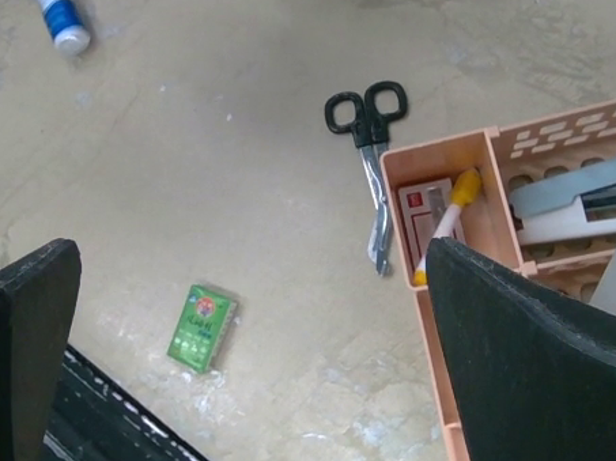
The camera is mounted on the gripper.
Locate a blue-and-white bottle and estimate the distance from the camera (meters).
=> (57, 11), 0.541 metres
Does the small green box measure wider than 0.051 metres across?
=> no
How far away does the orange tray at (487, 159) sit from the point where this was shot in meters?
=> 0.351 metres
